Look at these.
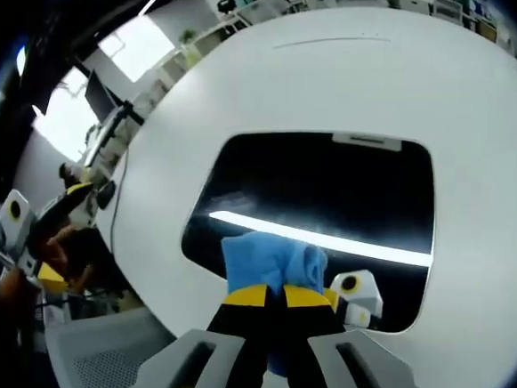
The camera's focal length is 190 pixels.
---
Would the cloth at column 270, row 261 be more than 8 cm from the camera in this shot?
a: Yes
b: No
a
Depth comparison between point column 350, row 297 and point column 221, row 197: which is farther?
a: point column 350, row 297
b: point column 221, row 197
b
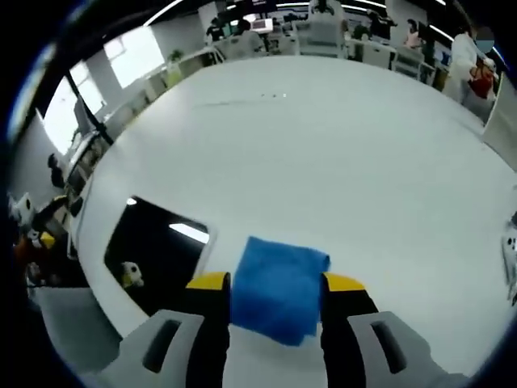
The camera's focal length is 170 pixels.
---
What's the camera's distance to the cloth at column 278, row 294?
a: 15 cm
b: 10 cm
a
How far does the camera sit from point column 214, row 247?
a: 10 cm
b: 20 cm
b
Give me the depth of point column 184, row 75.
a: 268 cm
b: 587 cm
a
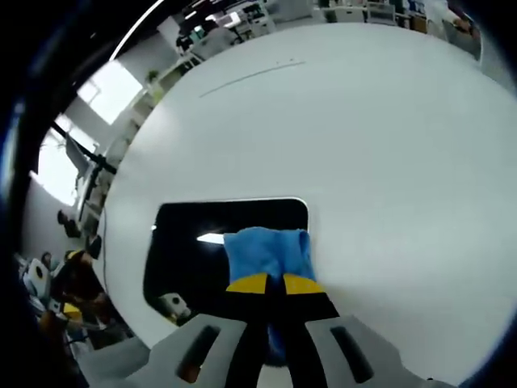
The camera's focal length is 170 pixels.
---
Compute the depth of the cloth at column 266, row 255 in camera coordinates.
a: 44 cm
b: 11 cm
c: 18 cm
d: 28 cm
b
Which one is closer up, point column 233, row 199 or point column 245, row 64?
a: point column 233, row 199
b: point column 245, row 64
a
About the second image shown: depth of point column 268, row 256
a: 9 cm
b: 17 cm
b
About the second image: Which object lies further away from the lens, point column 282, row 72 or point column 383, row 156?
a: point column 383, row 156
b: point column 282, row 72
b
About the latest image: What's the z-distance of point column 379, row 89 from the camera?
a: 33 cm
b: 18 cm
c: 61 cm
b
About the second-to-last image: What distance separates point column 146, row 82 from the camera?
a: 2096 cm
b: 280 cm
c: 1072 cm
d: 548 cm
b
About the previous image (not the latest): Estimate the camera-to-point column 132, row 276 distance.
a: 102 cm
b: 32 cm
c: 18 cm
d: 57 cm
c
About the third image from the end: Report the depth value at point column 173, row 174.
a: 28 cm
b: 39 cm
a
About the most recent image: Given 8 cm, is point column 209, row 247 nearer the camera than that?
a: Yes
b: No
b
